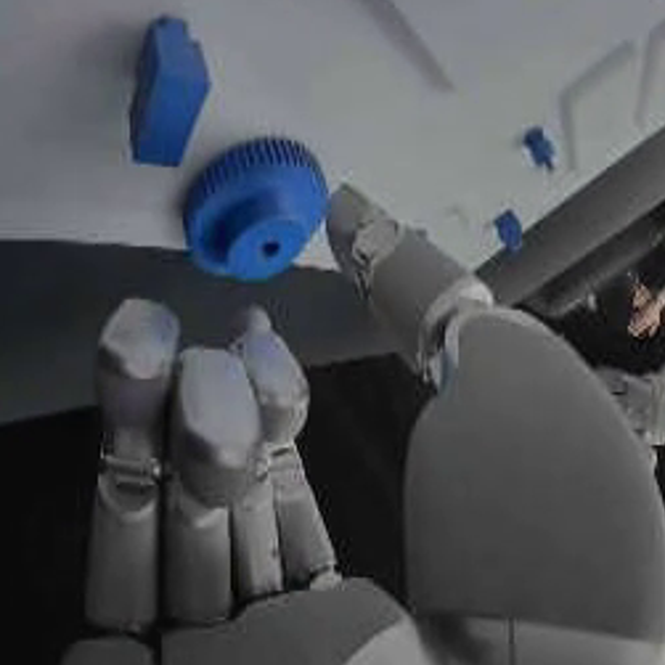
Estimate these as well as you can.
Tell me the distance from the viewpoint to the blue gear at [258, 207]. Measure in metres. About 0.125 meters.
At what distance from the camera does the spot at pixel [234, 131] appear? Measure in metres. About 0.114 meters.
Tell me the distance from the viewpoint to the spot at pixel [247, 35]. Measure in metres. About 0.088 meters.
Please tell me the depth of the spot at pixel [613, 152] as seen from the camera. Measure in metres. About 0.235 meters.
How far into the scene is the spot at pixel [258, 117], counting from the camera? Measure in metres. About 0.114 meters.
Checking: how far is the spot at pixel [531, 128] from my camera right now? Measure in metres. About 0.179 meters.
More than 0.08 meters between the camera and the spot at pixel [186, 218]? Yes.
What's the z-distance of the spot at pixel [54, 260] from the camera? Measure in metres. About 0.118 meters.
